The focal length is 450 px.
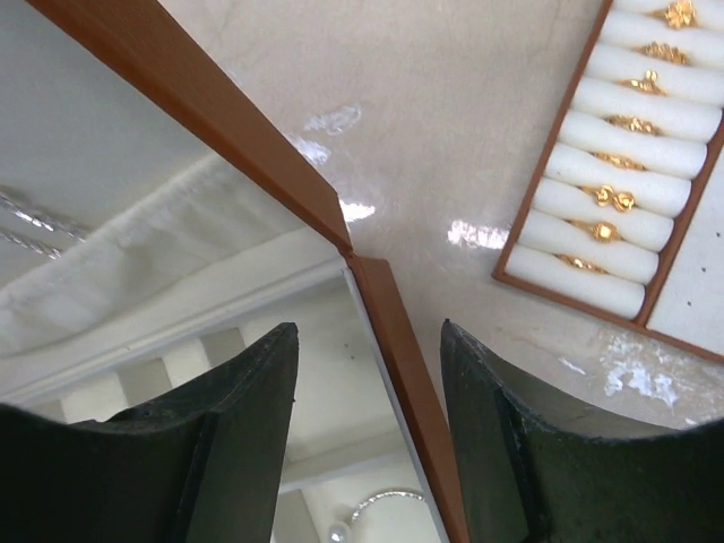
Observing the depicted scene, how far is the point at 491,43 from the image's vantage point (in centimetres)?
21.7

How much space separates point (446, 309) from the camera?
0.221m

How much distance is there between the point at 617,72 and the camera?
183 millimetres

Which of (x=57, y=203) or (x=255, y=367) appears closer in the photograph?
(x=255, y=367)

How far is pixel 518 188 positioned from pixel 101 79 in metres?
0.174

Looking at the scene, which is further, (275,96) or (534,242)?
(275,96)

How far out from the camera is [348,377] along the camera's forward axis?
232 mm

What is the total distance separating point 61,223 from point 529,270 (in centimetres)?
17.5

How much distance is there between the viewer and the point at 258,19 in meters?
0.248

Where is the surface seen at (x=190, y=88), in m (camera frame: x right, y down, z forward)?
(-0.038, -0.040, 0.093)

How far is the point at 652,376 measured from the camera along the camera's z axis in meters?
0.198

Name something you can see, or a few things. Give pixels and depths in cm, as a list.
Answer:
- tray [566, 292]: 18.9 cm

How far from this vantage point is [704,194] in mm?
174

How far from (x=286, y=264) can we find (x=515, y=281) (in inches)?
3.85

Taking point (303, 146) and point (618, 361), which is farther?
point (303, 146)

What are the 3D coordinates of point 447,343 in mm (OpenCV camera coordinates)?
(24, 20, 139)

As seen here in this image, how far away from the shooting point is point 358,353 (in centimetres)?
22.9

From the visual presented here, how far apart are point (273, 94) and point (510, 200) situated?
0.141m
